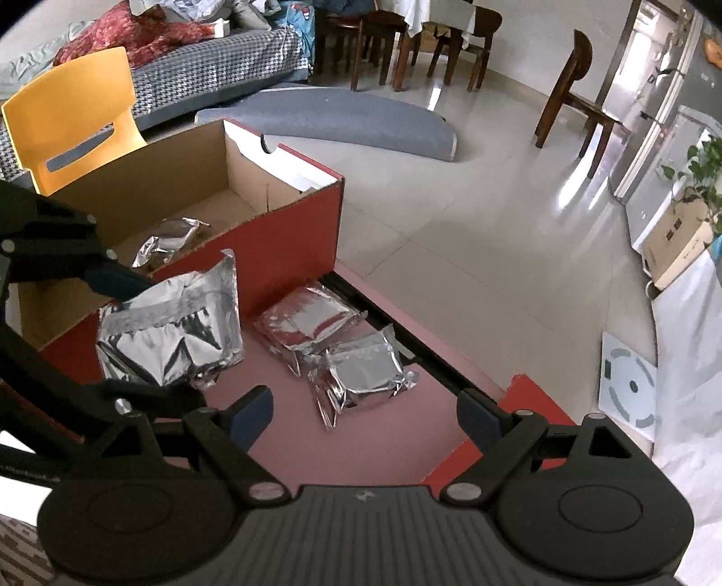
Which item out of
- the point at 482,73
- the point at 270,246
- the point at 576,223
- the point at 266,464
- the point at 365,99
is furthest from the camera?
the point at 482,73

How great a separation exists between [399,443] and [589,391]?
617 mm

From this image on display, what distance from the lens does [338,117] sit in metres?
1.071

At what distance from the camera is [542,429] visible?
0.272 feet

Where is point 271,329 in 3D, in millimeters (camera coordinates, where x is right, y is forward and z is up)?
(-81, 287, -15)

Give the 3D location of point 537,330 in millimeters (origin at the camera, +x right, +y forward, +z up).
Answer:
(413, 724, -43)

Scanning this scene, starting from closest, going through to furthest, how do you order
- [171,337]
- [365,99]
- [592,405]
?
[171,337]
[592,405]
[365,99]

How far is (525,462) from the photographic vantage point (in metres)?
0.071

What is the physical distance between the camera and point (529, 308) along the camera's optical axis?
76.0 centimetres

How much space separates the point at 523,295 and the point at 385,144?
2.427 feet

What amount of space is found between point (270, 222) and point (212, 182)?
250mm

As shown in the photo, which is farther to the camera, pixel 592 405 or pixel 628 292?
pixel 628 292

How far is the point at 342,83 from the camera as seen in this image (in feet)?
5.571

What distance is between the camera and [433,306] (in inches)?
28.14

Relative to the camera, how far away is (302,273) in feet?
1.085

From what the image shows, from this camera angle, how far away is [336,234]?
331 millimetres

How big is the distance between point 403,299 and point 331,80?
1.741m

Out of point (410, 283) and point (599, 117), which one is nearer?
point (410, 283)

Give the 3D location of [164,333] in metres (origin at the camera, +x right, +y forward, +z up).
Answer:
(-0.089, 0.131, -0.010)

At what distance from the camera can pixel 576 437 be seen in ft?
0.245

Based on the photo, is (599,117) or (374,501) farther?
(599,117)

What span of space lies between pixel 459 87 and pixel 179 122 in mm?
2114

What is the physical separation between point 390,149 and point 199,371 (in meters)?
1.205
